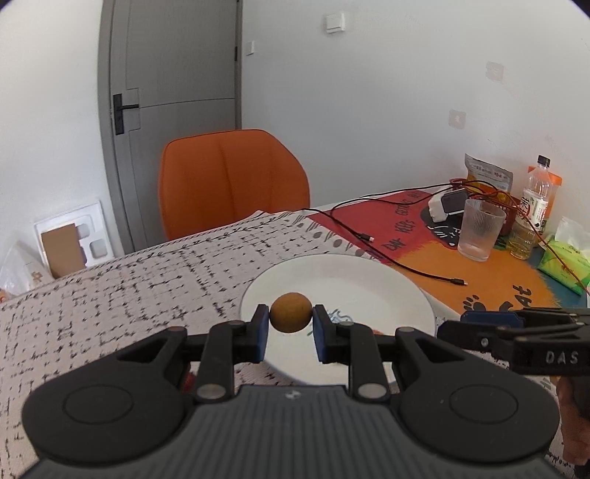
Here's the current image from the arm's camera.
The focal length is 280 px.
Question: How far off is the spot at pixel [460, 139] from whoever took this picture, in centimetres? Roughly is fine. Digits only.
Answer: 66

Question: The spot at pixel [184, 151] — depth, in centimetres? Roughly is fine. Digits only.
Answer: 67

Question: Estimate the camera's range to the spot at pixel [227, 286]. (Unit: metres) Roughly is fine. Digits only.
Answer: 0.36

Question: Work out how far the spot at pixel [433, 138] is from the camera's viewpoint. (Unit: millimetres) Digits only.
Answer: 734

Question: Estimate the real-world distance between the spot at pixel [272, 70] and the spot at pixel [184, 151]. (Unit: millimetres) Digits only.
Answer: 914

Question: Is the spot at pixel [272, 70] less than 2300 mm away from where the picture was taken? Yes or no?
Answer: Yes.

